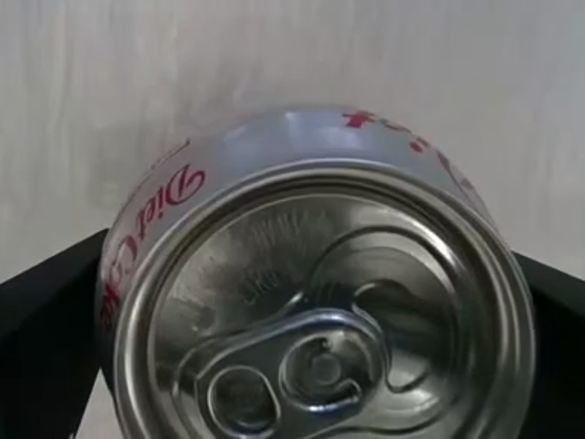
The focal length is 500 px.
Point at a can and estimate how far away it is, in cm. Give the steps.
Pixel: (313, 304)
Endpoints: (99, 274), (518, 271)
Span in pixels = sqrt((518 - 99)^2 + (274 - 271)^2) = 419 px
Actual span ≈ 6.5 cm
Distance from the camera = focal length * actual span / span in pixels = 500 * 6.5 / 419 = 7.8 cm
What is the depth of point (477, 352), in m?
0.07
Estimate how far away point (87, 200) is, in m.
0.18
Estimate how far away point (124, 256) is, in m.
0.08
